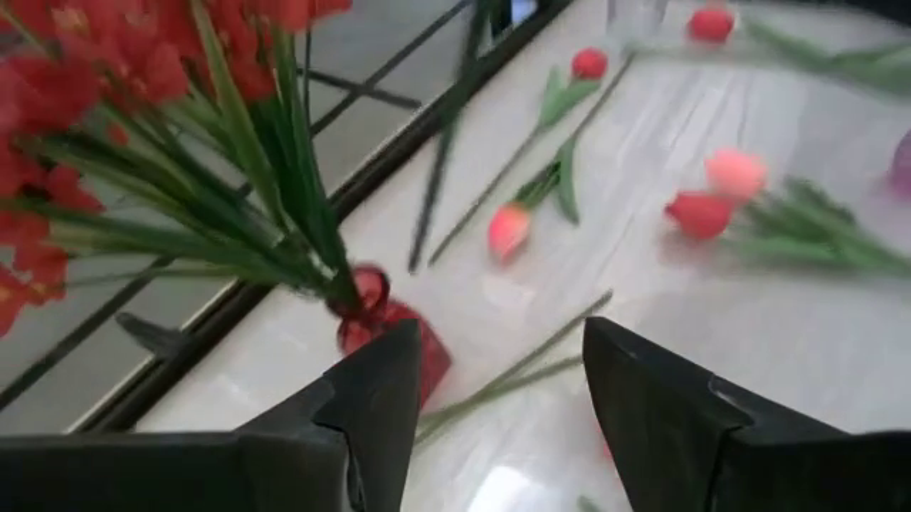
Query: To touch the pink vase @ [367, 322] and then the red tulip @ [701, 211], should the gripper travel to the left or right?
Result: Right.
Query: For the leaf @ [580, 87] and the red tulip @ [701, 211] to be equally far from the camera by moving only the red tulip @ [701, 211], should the red tulip @ [701, 211] go away from the camera or toward the camera?
Result: Away from the camera.
Query: Tap the leaf on its side nearest the pink vase. Does it scoot left or right as the camera sees it?
Result: Right.
Query: With fake shallow focus locked on the nearest part of the scene, which of the leaf or the pink vase would look softer?
Result: The leaf.
Query: Switching sharp focus from the pink tulip @ [735, 169] to the pink vase, should the focus distance move nearer or farther?
Result: Nearer.
Query: Going left to right through the image, is the leaf the first of the pink tulip @ [735, 169] and the leaf you would count?
Result: Yes.
